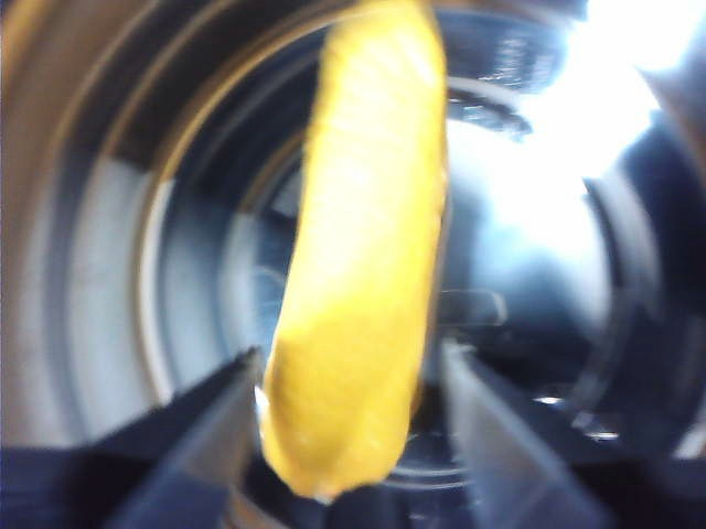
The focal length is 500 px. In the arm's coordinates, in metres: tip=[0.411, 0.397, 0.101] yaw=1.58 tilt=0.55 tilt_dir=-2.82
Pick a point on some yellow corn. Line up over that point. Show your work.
Yellow corn: at (359, 254)
Spot straight below the gripper: (361, 358)
Offset right in the picture ≈ 0.001 m
Offset up in the picture ≈ 0.026 m
Picture right, in the arm's axes = (cos(yaw), sin(yaw)) = (cos(1.58), sin(1.58)) = (-0.009, 1.000)
Picture up, in the arm's axes = (-sin(yaw), cos(yaw)) = (-1.000, -0.009)
Move = offset right × picture right + offset up × picture up = 0.001 × (-0.009, 1.000) + 0.026 × (-1.000, -0.009) = (-0.026, 0.001) m
Target = tip + move = (0.411, 0.397) + (-0.026, 0.001) = (0.385, 0.398) m
Length of the move = √((-0.026)² + 0.001²) = 0.026 m
Lined up to begin with (within 0.02 m)? 0.026 ≥ 0.02, so no
